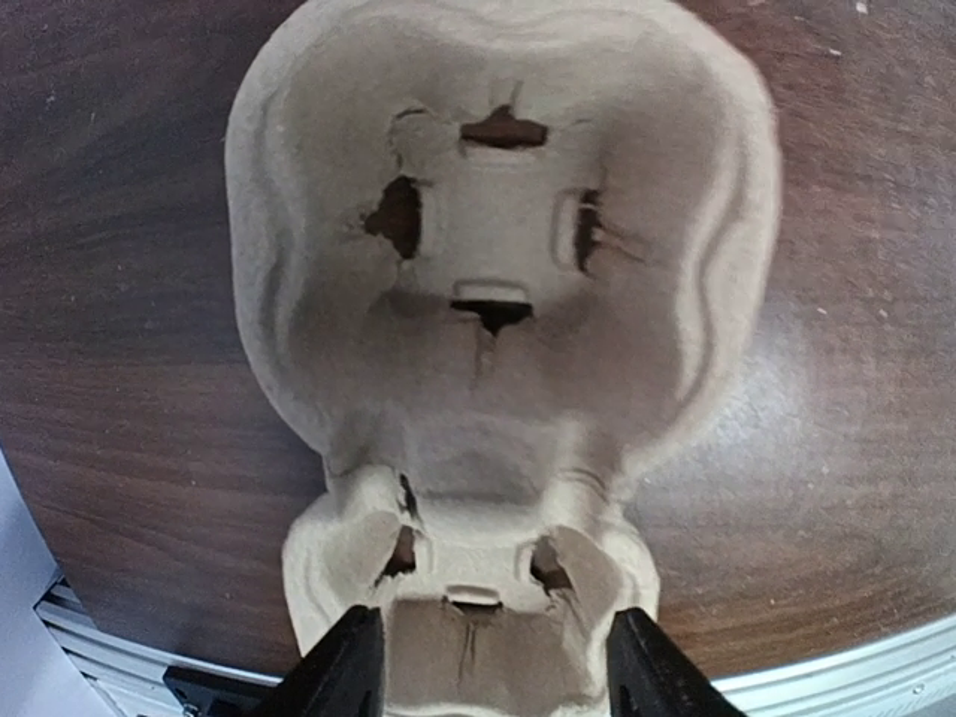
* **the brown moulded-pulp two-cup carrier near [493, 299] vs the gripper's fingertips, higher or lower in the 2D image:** higher
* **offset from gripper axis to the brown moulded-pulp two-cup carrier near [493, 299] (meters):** 0.001 to the left and 0.050 up
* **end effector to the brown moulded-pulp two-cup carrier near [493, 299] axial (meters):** 0.067
